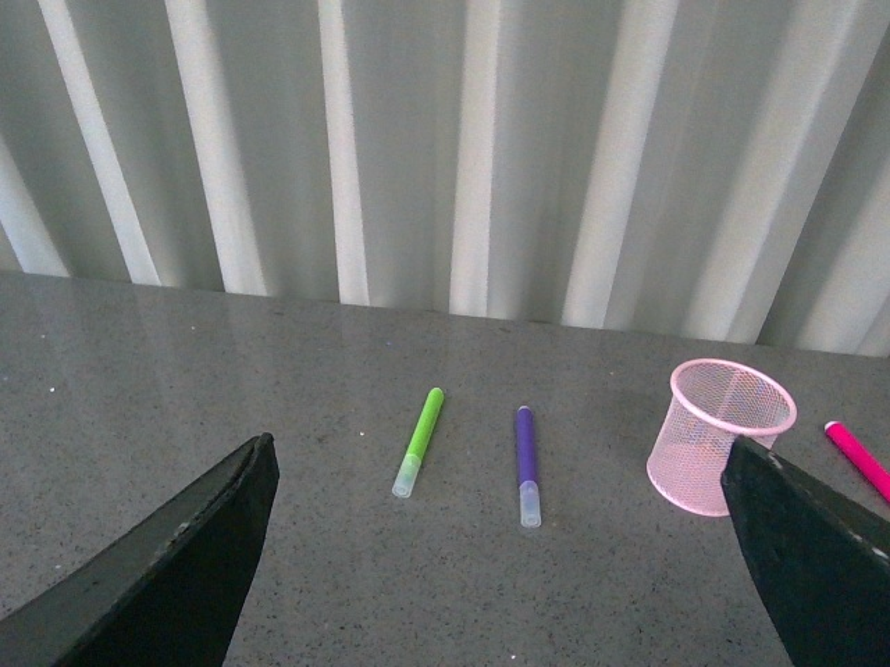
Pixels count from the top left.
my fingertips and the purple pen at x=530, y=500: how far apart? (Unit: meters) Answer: Distance is 0.36 meters.
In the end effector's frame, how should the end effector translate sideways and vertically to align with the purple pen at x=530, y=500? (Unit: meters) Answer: Go 0.06 meters to the right and 0.26 meters down.
